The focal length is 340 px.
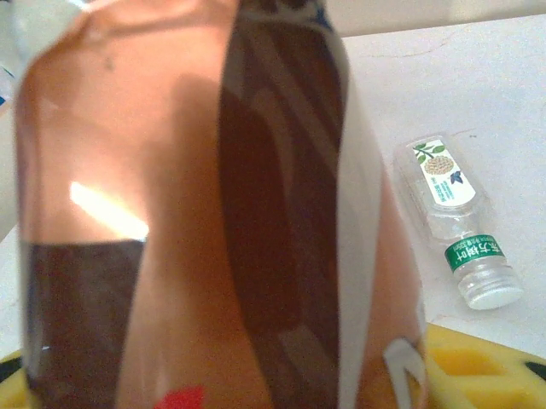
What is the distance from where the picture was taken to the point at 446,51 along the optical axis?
46.4cm

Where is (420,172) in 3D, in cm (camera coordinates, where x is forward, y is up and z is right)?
(30.7, 3.0, 13.7)

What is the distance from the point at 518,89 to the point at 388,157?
16.8 cm

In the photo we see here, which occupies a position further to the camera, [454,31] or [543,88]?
[454,31]

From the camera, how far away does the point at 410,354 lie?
0.068m

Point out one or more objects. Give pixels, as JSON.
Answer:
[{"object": "bottle", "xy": [197, 214]}]

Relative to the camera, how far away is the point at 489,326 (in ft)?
0.877

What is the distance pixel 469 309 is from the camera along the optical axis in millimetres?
279

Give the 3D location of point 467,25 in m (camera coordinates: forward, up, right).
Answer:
(0.477, 0.257, 0.283)

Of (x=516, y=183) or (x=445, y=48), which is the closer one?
(x=516, y=183)

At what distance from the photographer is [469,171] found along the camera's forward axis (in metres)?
0.292

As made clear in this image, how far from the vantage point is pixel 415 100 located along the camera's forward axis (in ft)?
1.419

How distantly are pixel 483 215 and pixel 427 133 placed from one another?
15.6 centimetres

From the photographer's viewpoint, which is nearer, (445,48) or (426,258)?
(426,258)

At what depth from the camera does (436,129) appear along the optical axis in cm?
39.6

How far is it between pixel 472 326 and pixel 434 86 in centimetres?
30.7

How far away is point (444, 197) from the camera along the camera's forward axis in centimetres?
28.2
